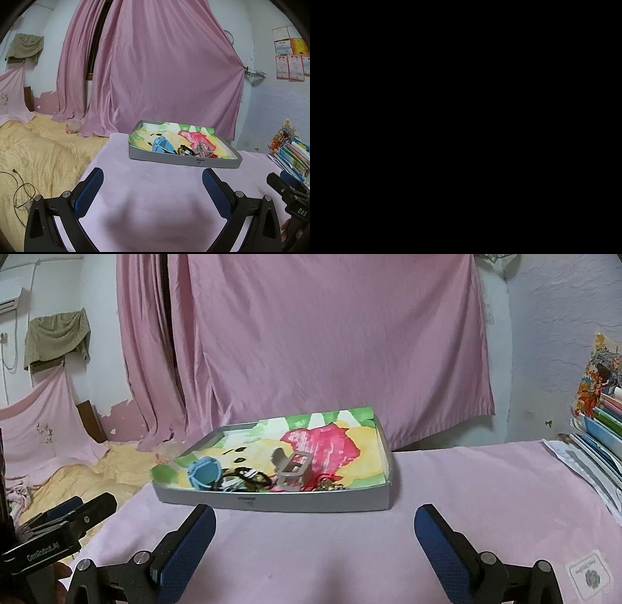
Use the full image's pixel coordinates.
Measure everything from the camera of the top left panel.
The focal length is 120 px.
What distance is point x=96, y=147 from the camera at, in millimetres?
736 millimetres.
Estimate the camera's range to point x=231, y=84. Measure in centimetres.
98.0 centimetres.
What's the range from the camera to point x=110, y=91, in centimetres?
95.3 centimetres.
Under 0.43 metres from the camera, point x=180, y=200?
Yes.
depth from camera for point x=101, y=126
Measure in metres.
0.882 metres.
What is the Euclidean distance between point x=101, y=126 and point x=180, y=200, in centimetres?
85.1 centimetres.
